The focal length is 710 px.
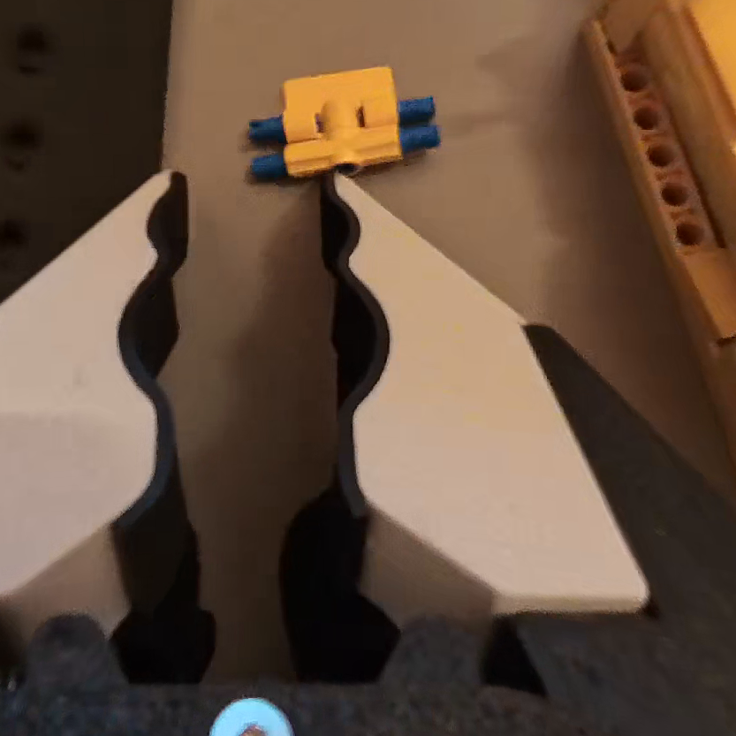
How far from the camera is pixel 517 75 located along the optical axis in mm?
151

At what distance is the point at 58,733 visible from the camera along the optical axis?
0.172 ft

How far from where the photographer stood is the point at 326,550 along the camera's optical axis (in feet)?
0.493

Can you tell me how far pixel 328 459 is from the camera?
5.96 inches

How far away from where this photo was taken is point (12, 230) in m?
0.134

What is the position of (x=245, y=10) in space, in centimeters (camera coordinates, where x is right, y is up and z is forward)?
(-2.9, 8.4, 15.3)

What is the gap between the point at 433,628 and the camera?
66mm

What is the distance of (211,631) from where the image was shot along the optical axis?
0.495 feet

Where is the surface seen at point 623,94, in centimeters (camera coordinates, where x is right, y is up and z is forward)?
(4.9, 5.5, 14.2)

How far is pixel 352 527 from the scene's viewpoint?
0.076 meters

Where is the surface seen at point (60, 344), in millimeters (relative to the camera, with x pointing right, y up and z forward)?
(-40, 3, 86)

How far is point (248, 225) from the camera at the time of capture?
15.3cm
